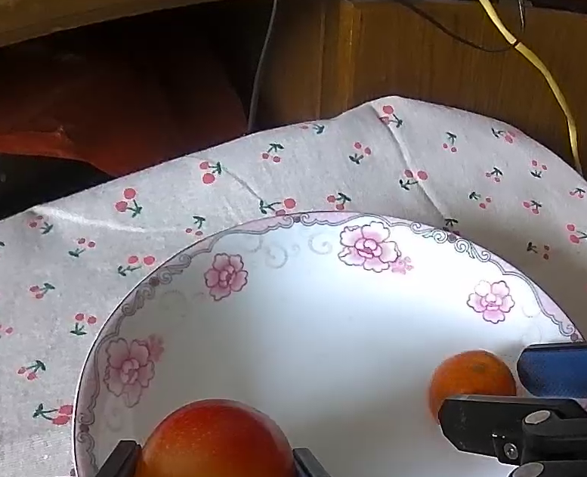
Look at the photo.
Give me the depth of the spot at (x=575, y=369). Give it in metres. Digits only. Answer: 0.164
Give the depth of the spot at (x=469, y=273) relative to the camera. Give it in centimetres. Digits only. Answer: 22.5
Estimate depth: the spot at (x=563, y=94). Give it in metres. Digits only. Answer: 0.386
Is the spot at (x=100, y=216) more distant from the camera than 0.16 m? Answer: yes
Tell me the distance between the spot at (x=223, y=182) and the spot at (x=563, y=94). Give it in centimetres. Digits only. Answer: 27.2
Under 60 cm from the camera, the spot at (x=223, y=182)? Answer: yes
